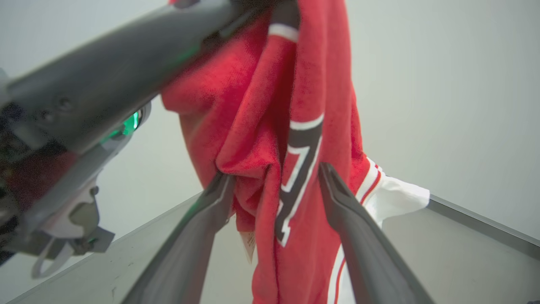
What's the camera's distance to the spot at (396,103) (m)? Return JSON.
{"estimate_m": 0.629}
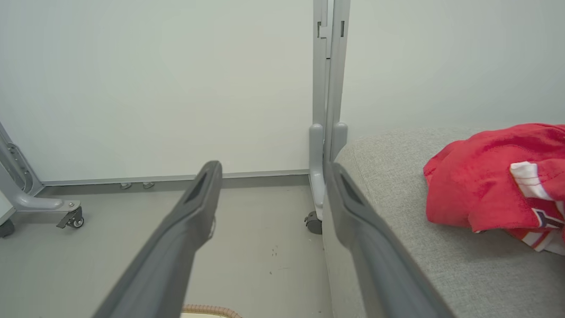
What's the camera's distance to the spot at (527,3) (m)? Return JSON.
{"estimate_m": 0.599}
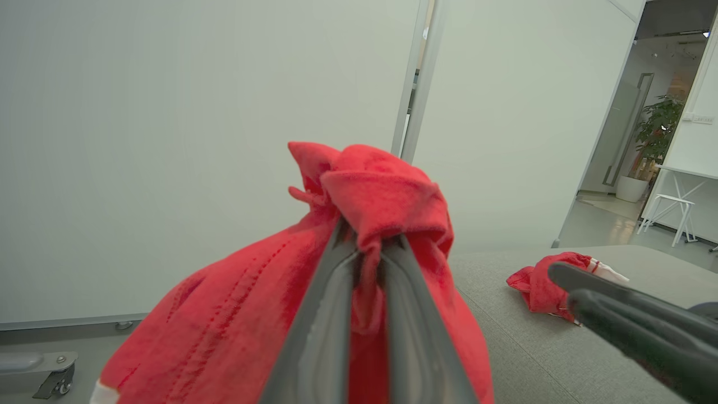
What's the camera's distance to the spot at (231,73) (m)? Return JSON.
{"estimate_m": 0.589}
